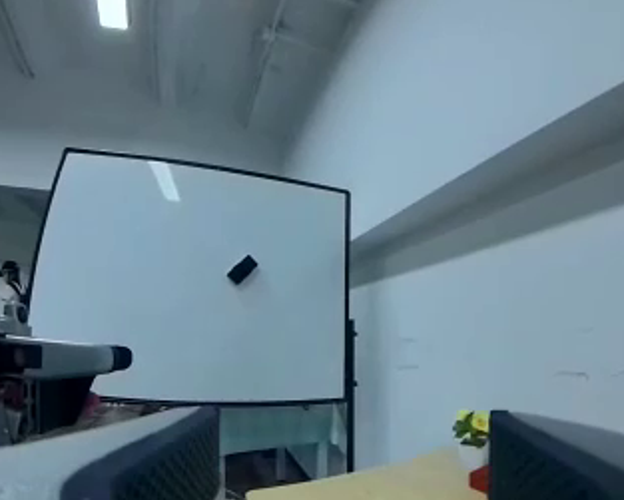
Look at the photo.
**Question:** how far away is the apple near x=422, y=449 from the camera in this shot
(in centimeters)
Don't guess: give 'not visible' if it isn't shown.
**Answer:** not visible

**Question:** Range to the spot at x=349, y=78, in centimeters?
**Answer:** Around 158.5 cm.

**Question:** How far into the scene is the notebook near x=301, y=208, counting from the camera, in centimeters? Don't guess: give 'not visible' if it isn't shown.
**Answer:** not visible

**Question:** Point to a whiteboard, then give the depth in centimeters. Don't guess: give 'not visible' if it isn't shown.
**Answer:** x=190, y=285, 103.4 cm

